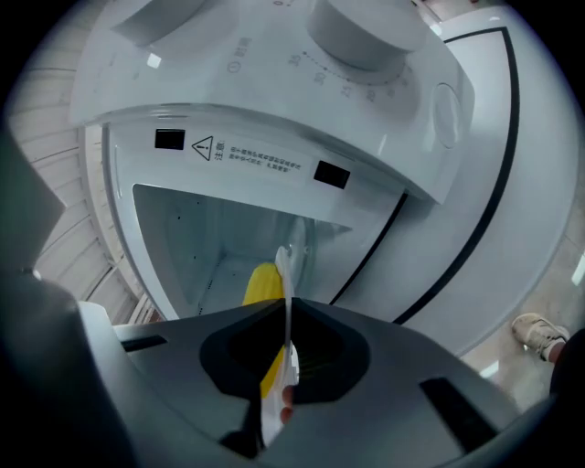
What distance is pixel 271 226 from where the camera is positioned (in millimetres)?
372

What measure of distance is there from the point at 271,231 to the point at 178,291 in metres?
0.258

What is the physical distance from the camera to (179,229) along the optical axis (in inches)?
7.80

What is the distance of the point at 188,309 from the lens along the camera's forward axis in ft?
0.675

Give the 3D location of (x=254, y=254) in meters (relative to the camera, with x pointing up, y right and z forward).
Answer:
(-0.069, -0.118, 0.423)

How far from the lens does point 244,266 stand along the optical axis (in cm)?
39.2

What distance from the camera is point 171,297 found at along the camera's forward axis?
0.539 ft

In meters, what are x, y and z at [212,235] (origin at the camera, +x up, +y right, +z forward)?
(-0.007, -0.208, 0.332)

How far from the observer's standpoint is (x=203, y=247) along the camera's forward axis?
11.46 inches

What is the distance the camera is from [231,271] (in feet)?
1.198

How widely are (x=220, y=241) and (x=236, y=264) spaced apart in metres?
0.082

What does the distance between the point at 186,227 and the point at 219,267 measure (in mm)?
183

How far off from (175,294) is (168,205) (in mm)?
145

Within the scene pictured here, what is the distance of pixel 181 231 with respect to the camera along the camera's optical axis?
0.204 meters

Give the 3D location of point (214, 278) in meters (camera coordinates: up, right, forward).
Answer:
(-0.121, -0.205, 0.328)

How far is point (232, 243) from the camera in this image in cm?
40.0
